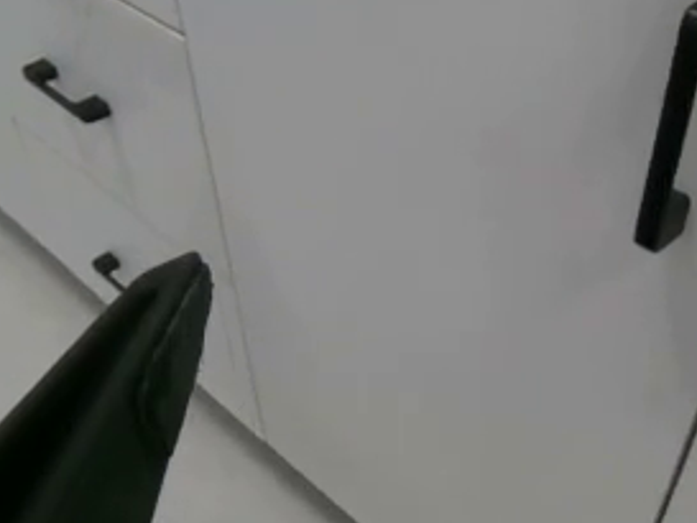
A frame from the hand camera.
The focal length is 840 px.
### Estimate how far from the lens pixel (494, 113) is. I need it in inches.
14.7 in.

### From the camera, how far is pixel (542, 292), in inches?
15.9 in.

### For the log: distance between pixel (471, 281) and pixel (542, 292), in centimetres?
5.1 cm.

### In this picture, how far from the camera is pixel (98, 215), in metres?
0.875 m.

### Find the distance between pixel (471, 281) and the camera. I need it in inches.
17.5 in.

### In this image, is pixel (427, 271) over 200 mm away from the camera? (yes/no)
Yes.

